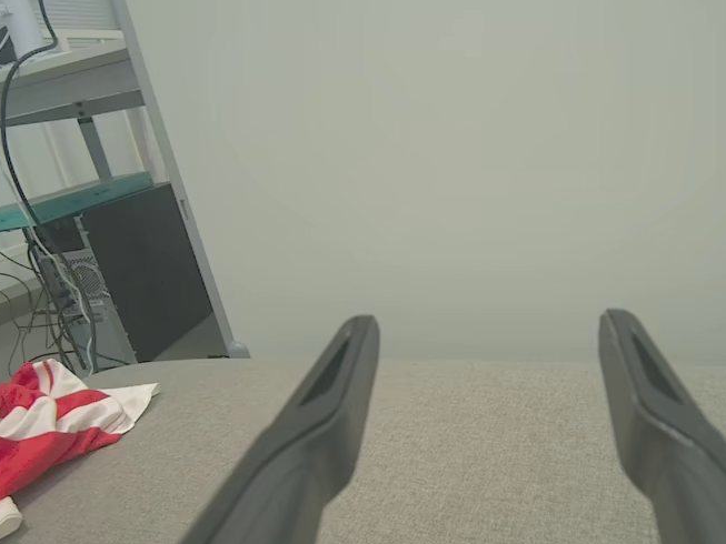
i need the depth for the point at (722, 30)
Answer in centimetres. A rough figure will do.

53 cm

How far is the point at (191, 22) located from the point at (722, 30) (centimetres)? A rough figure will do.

70 cm

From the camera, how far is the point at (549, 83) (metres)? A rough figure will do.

0.63 m

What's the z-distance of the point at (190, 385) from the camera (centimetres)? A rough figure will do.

59 cm

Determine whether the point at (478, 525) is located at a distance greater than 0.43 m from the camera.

nope

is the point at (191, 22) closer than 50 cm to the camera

nope

